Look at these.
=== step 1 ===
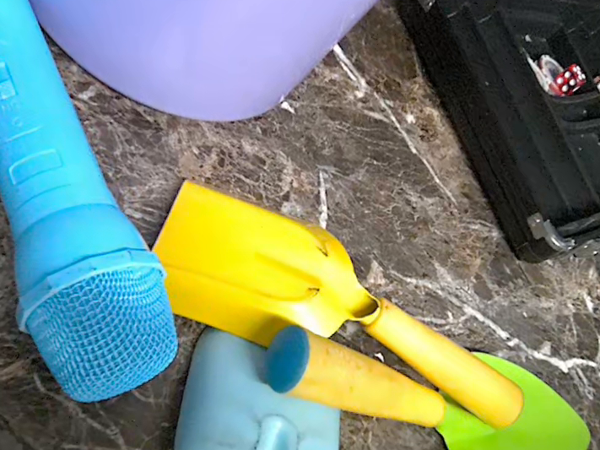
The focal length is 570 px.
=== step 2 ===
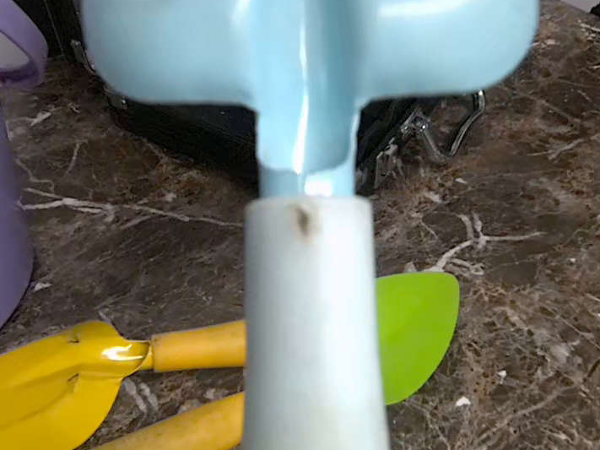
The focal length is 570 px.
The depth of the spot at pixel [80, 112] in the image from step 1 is 25.9 centimeters.
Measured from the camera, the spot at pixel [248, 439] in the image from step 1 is 20.6 centimeters away.
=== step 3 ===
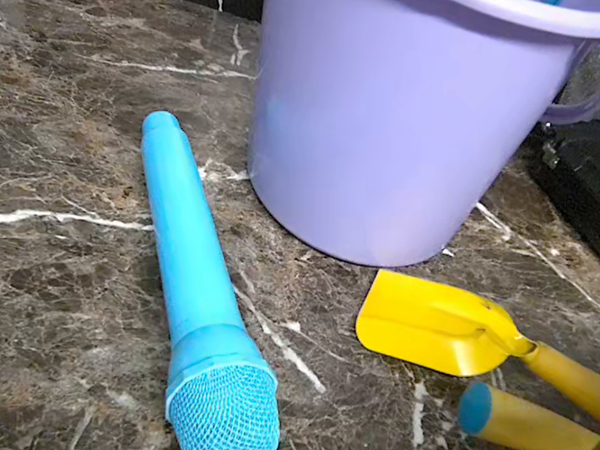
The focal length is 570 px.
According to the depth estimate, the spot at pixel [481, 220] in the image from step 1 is 38.2 centimeters from the camera.
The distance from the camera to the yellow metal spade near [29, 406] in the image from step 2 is 24.7 centimeters.
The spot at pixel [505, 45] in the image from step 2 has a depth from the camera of 8.5 centimeters.
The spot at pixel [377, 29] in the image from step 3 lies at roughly 26.2 centimeters from the camera.
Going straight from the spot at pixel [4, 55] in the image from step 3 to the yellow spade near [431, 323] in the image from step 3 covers 34.6 centimeters.
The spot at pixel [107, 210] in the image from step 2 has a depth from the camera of 38.2 centimeters.
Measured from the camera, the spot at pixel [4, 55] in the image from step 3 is 42.6 centimeters away.
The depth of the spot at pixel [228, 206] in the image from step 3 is 37.6 centimeters.
